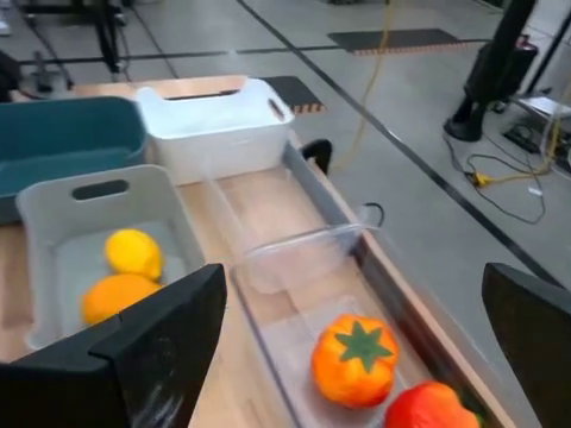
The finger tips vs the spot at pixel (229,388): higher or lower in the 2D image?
higher
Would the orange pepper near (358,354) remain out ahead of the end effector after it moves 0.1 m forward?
yes
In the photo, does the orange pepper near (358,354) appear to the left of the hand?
no
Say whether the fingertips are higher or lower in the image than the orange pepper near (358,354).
higher
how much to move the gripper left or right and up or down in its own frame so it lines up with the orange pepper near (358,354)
right 0.023 m and down 0.167 m
